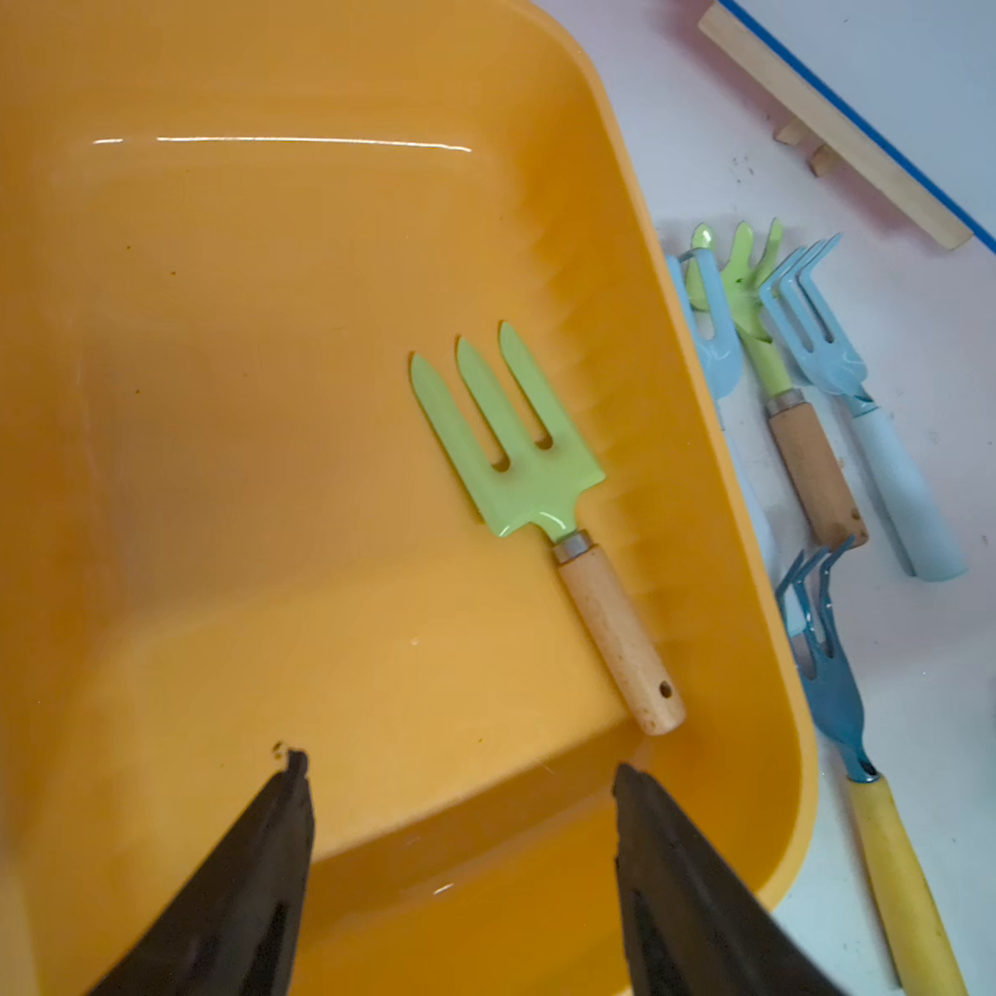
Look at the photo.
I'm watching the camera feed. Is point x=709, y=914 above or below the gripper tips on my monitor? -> In the image, point x=709, y=914 is below the gripper tips.
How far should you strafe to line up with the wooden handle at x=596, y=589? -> About 6.2 cm to the right.
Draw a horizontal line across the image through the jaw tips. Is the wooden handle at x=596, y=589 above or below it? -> In the image, the wooden handle at x=596, y=589 is above the jaw tips.
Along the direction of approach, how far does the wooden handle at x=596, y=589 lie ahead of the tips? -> The wooden handle at x=596, y=589 is 13.9 cm ahead.
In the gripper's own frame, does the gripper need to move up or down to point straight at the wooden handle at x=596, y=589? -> It's down.
